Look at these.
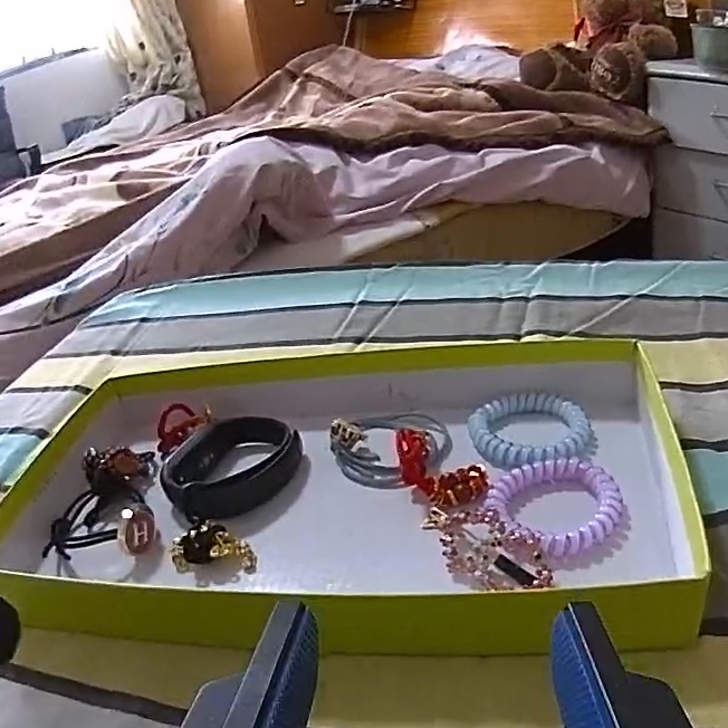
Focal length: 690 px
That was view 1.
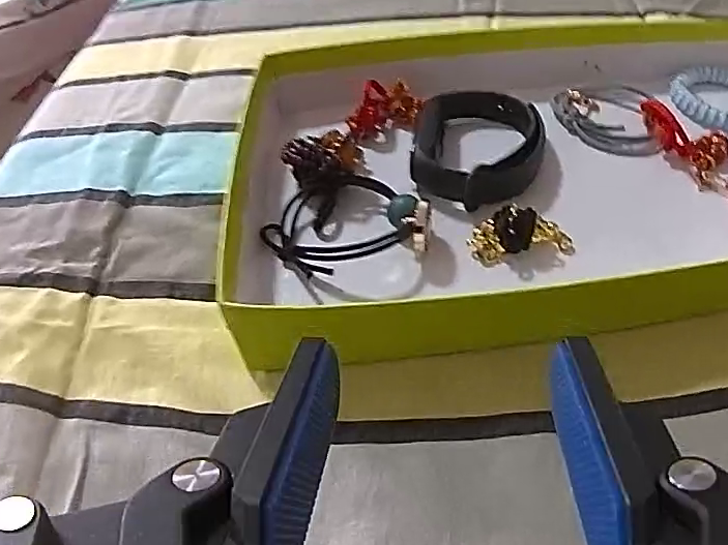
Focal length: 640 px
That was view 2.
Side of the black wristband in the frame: right.
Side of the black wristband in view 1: left.
